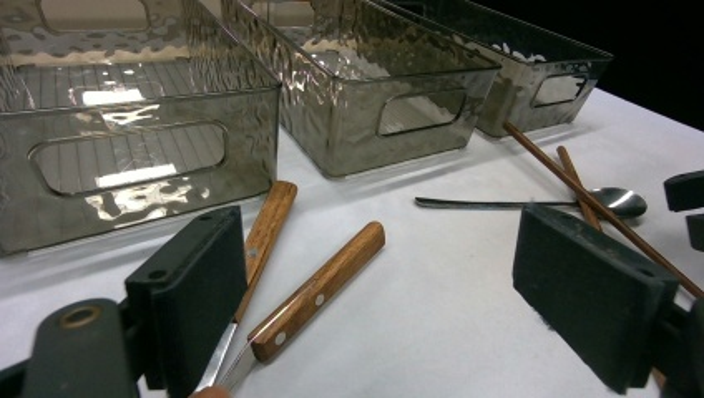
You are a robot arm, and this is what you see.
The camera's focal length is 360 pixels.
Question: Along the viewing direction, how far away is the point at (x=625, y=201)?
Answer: 27.2 cm

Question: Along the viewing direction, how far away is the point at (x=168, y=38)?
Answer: 37.7 cm

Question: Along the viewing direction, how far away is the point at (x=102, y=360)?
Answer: 4.7 cm

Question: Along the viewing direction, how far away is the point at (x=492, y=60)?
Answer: 29.4 cm

